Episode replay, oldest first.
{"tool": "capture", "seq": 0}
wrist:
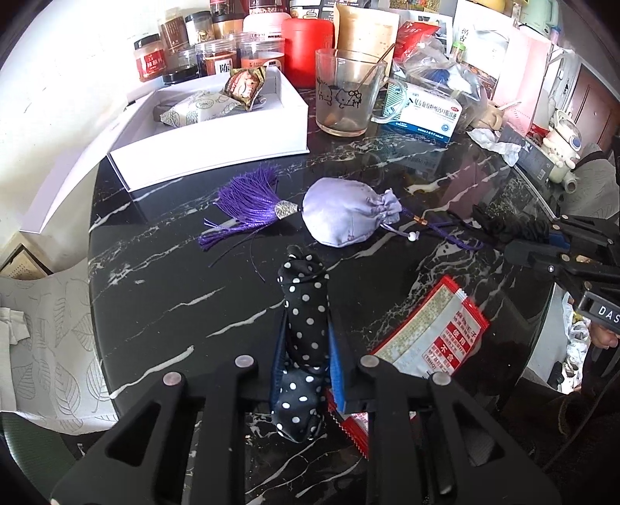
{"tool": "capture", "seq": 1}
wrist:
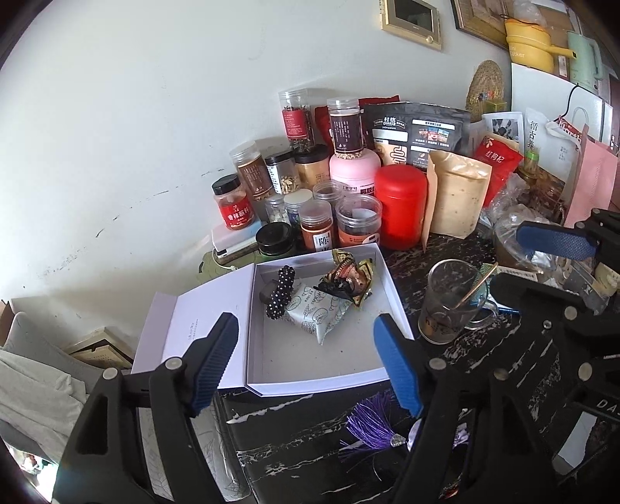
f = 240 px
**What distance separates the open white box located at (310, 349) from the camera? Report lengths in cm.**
~34.8cm.

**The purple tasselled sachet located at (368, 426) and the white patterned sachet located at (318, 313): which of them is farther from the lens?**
The white patterned sachet.

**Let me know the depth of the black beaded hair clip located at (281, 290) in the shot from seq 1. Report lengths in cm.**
~37.0cm.

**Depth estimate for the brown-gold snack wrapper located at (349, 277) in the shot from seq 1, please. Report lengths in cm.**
~37.1cm.

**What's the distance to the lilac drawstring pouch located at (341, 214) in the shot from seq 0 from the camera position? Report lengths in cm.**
~16.9cm.

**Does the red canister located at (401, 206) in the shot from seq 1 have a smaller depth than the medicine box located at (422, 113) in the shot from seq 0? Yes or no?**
No.

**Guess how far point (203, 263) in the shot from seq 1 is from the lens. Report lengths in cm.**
~55.7cm.

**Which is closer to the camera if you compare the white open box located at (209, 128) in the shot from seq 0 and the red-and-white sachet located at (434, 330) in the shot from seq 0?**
The red-and-white sachet.

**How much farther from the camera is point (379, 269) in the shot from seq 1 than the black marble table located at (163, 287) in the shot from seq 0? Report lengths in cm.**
26.4cm.

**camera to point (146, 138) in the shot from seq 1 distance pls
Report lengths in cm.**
~36.4cm.

